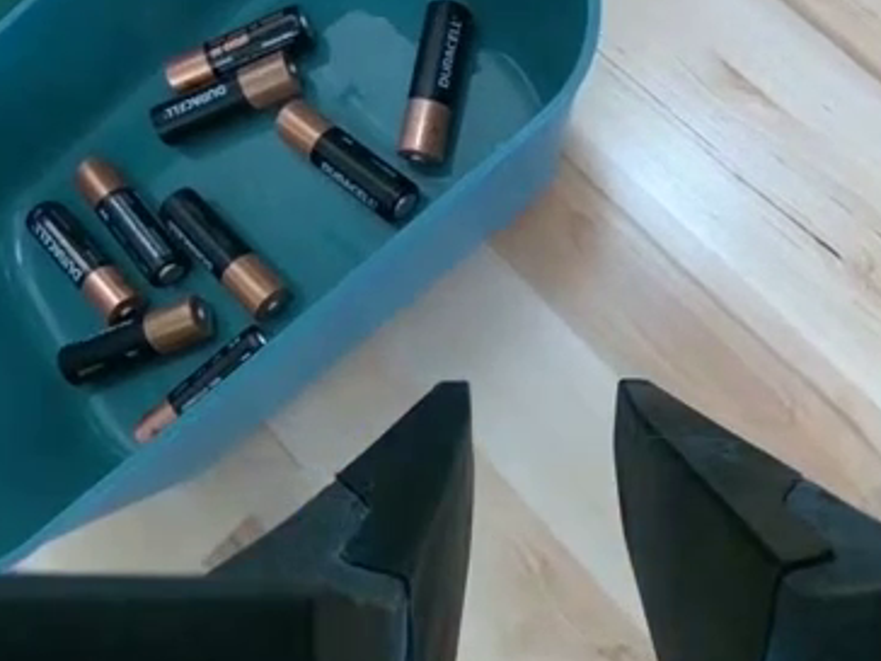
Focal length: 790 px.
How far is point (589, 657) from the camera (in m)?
0.212
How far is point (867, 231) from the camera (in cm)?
21.5
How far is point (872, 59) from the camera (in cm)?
22.2
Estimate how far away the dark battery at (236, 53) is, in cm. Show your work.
Actual size ≈ 4.9 cm
Endpoints: (170, 82), (308, 22)
Size in the image = √((308 − 170)² + (82 − 22)²) = 150 px
Depth = focal length × actual size / size in the image = 790 × 4.9 / 150 = 25.8 cm
